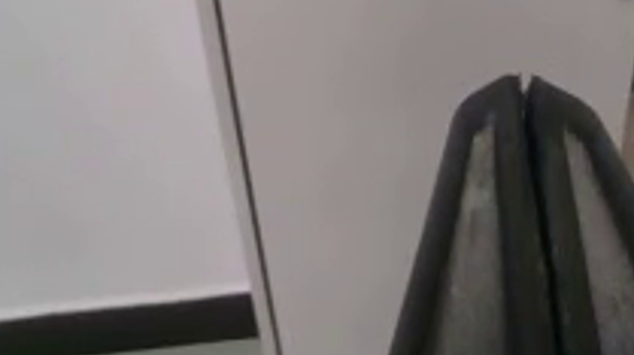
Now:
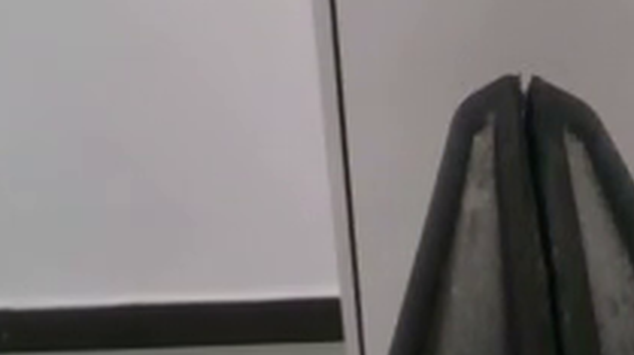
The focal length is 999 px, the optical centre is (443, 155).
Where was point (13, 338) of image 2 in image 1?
out of view
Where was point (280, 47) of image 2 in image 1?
[178, 44]
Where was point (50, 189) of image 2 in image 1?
out of view
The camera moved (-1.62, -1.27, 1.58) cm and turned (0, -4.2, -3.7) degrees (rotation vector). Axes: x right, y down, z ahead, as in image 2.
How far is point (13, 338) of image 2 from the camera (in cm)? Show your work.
Same point in image 1: out of view, so can't triangulate
Depth by eye: about 94.4 cm
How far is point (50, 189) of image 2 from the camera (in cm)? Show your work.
Same point in image 1: out of view, so can't triangulate
Depth by eye: about 83.3 cm
